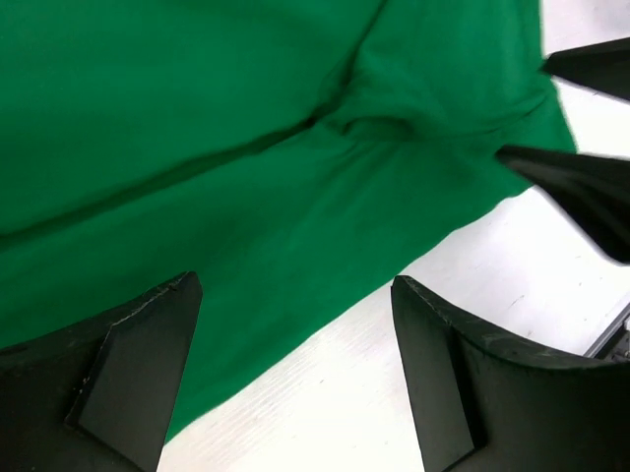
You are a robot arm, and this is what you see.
(1) Estimate how much forward motion is left before the fingertips draw level with the green cloth seen at (x=283, y=149). Use meters.
Solution: 0.07 m.
